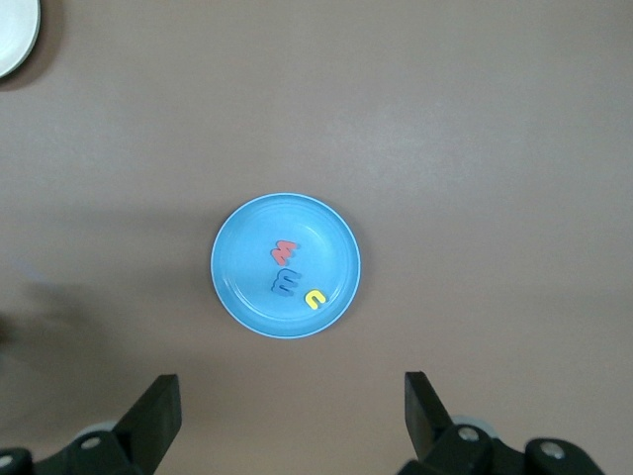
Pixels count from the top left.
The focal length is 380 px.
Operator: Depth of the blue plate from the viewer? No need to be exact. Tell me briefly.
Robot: It's 525 mm away.
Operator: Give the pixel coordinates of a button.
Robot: I can't spot any button.
